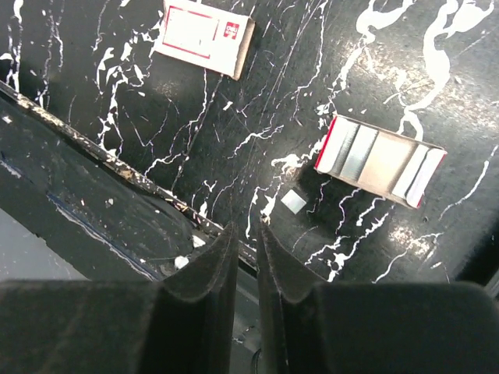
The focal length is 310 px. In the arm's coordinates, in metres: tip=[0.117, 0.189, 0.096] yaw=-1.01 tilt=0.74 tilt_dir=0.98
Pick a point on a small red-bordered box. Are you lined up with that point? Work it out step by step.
Small red-bordered box: pixel (207, 37)
Going straight down, the gripper lands at: (286, 196)
Offset right in the image ≈ -0.056 m
Offset up in the image ≈ 0.110 m
Image right, in the arm's axes = (cos(yaw), sin(yaw)) = (cos(-1.01), sin(-1.01)) = (0.532, -0.847)
Image up, in the arm's axes = (-sin(yaw), cos(yaw)) = (0.847, 0.532)
Move = offset right × image right + offset up × image up = -0.056 × (0.532, -0.847) + 0.110 × (0.847, 0.532) = (0.063, 0.106) m
New position = tip + move = (0.117, 0.189) + (0.063, 0.106) = (0.180, 0.295) m
Length of the move = √(0.063² + 0.106²) = 0.123 m
Lined up (within 0.02 m)? 0.123 ≥ 0.02, so no
